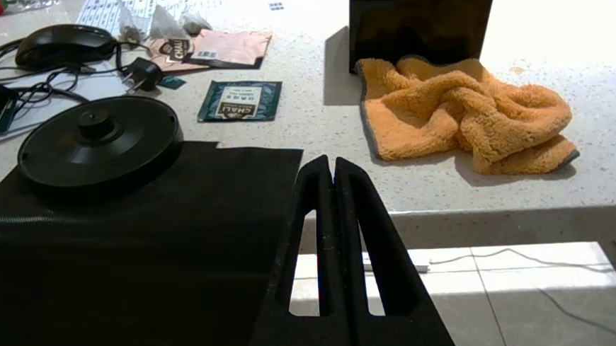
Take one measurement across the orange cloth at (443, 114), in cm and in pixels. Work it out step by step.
Real span: about 16.5 cm
Endpoints: (363, 113), (571, 118)
Span in the image = sqrt((571 - 363)^2 + (118 - 113)^2) = 208 px
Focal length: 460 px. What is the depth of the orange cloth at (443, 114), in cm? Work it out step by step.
Depth = focal length * real span / span in the image = 460 * 16.5 / 208 = 36.5 cm
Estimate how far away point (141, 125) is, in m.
0.404
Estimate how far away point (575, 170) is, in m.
0.352
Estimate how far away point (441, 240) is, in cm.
34.4
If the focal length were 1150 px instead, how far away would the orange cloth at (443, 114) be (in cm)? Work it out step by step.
Depth = focal length * real span / span in the image = 1150 * 16.5 / 208 = 91.2 cm
